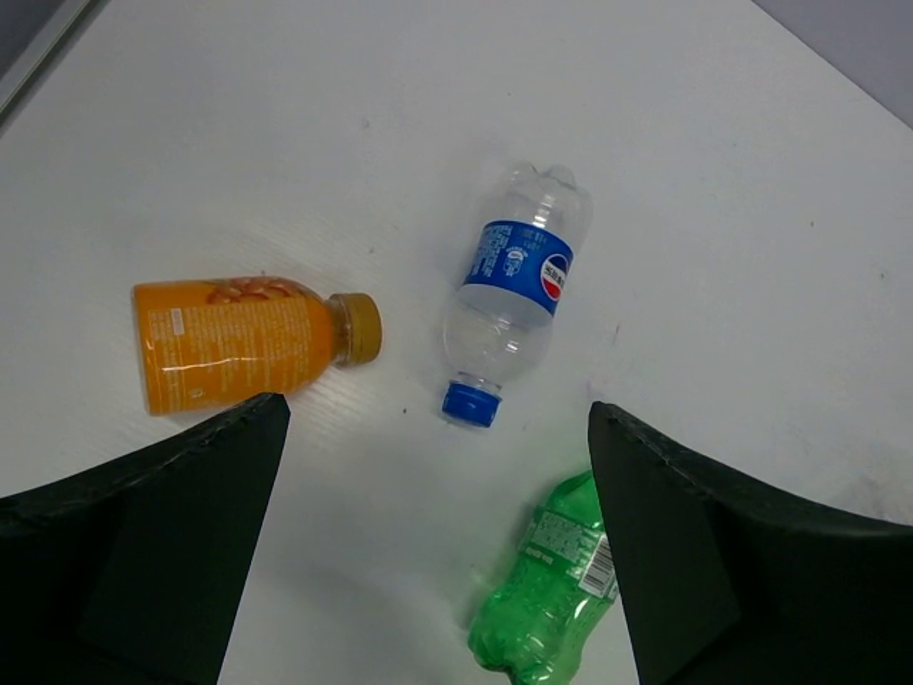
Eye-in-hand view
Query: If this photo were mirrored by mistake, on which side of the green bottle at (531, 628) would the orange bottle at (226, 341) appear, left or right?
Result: Right.
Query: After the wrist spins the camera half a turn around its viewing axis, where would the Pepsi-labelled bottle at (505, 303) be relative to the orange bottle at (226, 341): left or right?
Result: Left.
